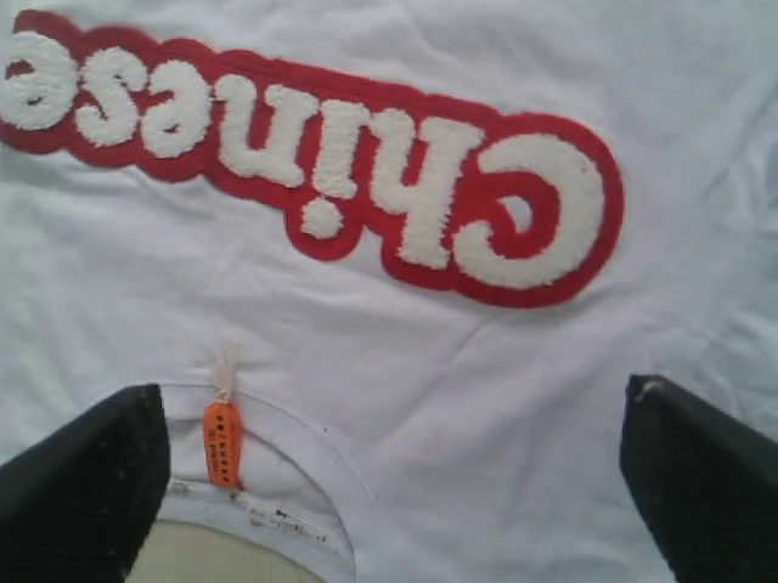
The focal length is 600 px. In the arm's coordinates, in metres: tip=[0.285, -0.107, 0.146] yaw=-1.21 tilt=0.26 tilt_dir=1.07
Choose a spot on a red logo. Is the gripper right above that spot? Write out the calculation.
Red logo: pixel (328, 153)
Where the gripper would land: (448, 278)
Offset right in the image ≈ -0.057 m
Offset up in the image ≈ 0.057 m
Image right, in the arm's axes = (cos(yaw), sin(yaw)) = (cos(-1.21), sin(-1.21)) = (0.353, -0.936)
Image up, in the arm's axes = (-sin(yaw), cos(yaw)) = (0.936, 0.353)
Move = offset right × image right + offset up × image up = -0.057 × (0.353, -0.936) + 0.057 × (0.936, 0.353) = (0.033, 0.073) m
Goal = tip + move = (0.285, -0.107) + (0.033, 0.073) = (0.318, -0.034) m
Length of the move = √(0.033² + 0.073²) = 0.080 m
Lined up (within 0.02 m)? 0.080 ≥ 0.02, so no
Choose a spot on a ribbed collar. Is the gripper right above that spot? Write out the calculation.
Ribbed collar: pixel (311, 450)
Where the gripper would land: (448, 278)
Offset right in the image ≈ -0.066 m
Offset up in the image ≈ -0.090 m
Image right, in the arm's axes = (cos(yaw), sin(yaw)) = (cos(-1.21), sin(-1.21)) = (0.353, -0.936)
Image up, in the arm's axes = (-sin(yaw), cos(yaw)) = (0.936, 0.353)
Move = offset right × image right + offset up × image up = -0.066 × (0.353, -0.936) + (-0.090) × (0.936, 0.353) = (-0.108, 0.030) m
Goal = tip + move = (0.285, -0.107) + (-0.108, 0.030) = (0.177, -0.077) m
Length of the move = √((-0.108)² + 0.030²) = 0.112 m
Lined up (within 0.02 m)? 0.112 ≥ 0.02, so no
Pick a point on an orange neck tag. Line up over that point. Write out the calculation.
Orange neck tag: pixel (221, 445)
Where the gripper would land: (448, 278)
Offset right in the image ≈ -0.108 m
Offset up in the image ≈ -0.086 m
Image right, in the arm's axes = (cos(yaw), sin(yaw)) = (cos(-1.21), sin(-1.21)) = (0.353, -0.936)
Image up, in the arm's axes = (-sin(yaw), cos(yaw)) = (0.936, 0.353)
Move = offset right × image right + offset up × image up = -0.108 × (0.353, -0.936) + (-0.086) × (0.936, 0.353) = (-0.119, 0.071) m
Goal = tip + move = (0.285, -0.107) + (-0.119, 0.071) = (0.166, -0.036) m
Length of the move = √((-0.119)² + 0.071²) = 0.139 m
Lined up before the move (within 0.02 m)? 0.139 ≥ 0.02, so no
